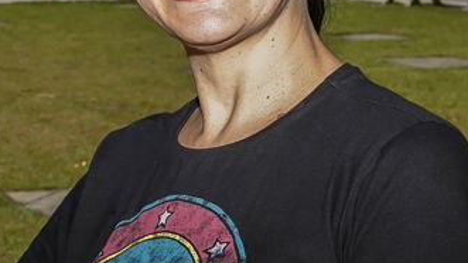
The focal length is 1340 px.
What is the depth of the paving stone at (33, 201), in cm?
655.9
